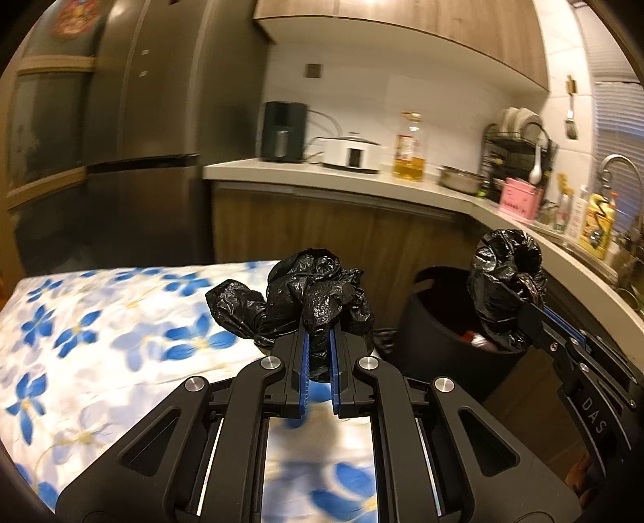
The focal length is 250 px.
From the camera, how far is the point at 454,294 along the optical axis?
16.19 inches

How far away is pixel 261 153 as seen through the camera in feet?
3.48

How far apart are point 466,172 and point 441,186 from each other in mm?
155

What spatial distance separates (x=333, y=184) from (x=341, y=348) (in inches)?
29.27

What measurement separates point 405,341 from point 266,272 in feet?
0.99

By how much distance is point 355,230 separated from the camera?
0.85 meters

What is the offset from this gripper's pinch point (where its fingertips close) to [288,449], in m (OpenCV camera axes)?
(-0.028, 0.140, 0.039)

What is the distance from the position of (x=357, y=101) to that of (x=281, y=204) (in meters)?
0.78

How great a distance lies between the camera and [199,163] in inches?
29.50

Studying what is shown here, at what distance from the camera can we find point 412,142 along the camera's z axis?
0.98m

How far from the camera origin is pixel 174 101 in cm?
58.2

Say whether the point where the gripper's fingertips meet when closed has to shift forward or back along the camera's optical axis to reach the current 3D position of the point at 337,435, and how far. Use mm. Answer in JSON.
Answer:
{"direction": "forward", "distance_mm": 60}

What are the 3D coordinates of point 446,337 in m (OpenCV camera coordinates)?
(0.142, 0.091, 0.239)

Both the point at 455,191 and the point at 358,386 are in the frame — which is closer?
the point at 358,386

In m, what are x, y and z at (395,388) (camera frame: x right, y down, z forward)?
(0.023, 0.040, 0.064)

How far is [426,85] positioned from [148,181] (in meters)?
1.43

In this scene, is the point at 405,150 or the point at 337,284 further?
the point at 405,150

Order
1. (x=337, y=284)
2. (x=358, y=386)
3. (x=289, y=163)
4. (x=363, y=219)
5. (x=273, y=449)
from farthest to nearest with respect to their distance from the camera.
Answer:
(x=289, y=163) > (x=363, y=219) > (x=273, y=449) > (x=337, y=284) > (x=358, y=386)

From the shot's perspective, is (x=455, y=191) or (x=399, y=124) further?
(x=399, y=124)

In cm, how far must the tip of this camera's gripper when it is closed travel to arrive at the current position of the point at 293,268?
3.5

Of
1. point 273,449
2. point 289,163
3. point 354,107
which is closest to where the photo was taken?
point 273,449

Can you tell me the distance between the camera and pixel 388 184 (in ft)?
2.49

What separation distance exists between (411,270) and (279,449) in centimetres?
82.9

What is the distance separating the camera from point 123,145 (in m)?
0.65

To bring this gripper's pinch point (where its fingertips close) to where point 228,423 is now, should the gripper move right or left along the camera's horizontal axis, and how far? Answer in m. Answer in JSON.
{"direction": "left", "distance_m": 0.024}

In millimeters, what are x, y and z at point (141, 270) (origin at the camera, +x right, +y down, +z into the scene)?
(-366, 29, 406)

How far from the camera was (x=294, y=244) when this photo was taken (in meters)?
0.90
